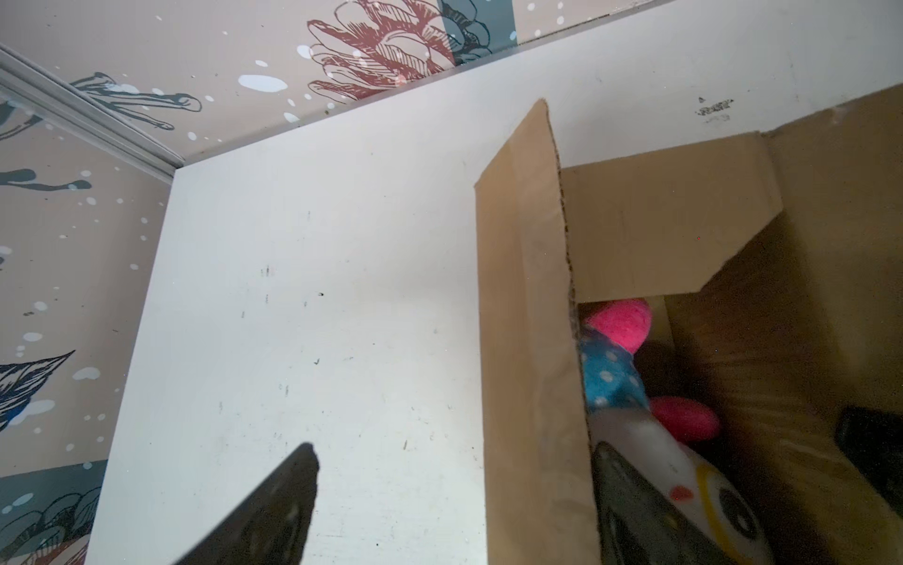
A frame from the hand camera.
right of the claw: the box at [754, 226]?
[A] No [B] Yes
B
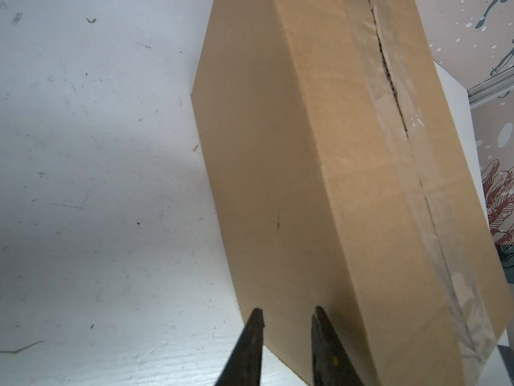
right of the claw: the box at [352, 221]?
[A] Yes [B] No
A
